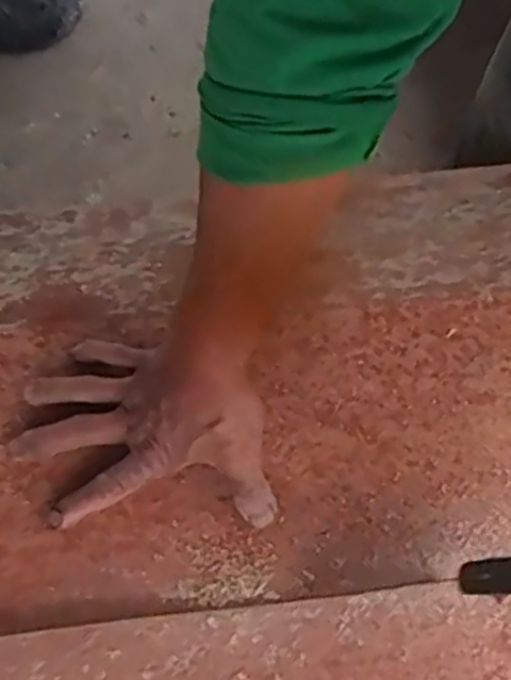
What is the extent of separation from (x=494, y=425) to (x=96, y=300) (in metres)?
0.29

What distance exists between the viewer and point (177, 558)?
19.04 inches

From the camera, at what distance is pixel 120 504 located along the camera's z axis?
49.4 cm

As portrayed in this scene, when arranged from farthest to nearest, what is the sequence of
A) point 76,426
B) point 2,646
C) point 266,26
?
point 76,426 → point 2,646 → point 266,26

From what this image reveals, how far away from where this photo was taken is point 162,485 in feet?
1.64

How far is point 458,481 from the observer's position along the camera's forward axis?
0.51 meters

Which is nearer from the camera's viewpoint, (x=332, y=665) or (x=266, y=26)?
(x=266, y=26)

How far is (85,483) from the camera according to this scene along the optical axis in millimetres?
488

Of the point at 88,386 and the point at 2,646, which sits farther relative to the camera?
the point at 88,386

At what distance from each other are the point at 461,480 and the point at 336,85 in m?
0.28

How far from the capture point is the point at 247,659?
1.497ft

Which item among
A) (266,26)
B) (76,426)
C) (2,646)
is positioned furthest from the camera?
(76,426)

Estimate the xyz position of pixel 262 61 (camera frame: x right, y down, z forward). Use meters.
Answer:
(0.003, -0.121, 0.333)

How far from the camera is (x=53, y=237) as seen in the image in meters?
0.57

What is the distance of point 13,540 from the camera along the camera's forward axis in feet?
1.59

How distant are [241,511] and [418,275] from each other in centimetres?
21.8

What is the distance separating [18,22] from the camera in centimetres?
114.9

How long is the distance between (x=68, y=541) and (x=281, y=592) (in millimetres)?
138

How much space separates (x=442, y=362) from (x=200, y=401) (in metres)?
0.19

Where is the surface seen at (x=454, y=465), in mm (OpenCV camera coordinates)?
(133, 84, 511)

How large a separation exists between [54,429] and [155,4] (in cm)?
109.9

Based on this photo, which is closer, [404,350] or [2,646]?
[2,646]

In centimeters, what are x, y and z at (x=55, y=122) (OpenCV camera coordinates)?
(-32.2, -35.0, 124.0)
